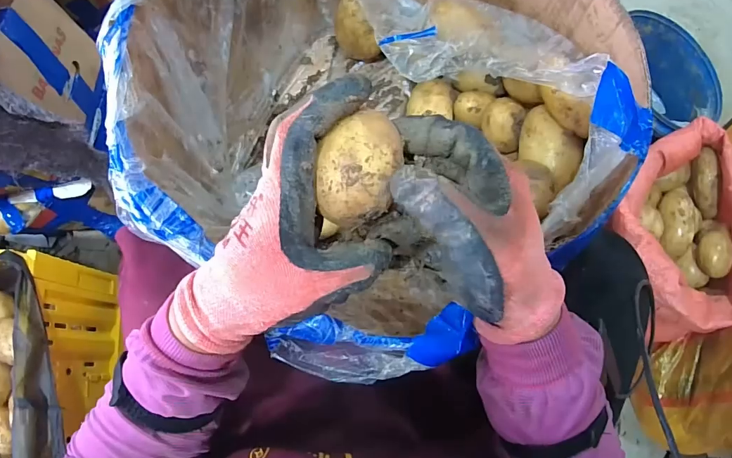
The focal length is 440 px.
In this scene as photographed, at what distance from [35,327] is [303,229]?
381mm

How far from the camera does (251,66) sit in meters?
0.479

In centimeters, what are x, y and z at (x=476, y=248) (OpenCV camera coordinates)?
(5.7, 1.0, 21.8)

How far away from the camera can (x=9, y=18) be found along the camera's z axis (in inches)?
15.37

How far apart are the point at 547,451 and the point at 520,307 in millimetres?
138

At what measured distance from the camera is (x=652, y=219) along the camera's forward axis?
510mm

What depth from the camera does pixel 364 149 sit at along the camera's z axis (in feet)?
0.752

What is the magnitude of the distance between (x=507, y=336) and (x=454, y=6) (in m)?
0.372

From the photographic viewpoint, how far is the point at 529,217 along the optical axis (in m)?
0.238

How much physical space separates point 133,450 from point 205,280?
0.503ft

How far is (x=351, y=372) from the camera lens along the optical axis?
0.281m

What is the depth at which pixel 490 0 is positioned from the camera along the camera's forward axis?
1.502 ft

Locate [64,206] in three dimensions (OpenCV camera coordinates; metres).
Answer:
(-0.536, -0.039, 0.641)

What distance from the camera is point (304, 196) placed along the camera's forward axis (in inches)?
8.96

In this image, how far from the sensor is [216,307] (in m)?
0.228

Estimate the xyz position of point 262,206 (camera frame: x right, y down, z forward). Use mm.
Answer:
(-55, -12, 224)

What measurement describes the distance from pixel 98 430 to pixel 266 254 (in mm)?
202
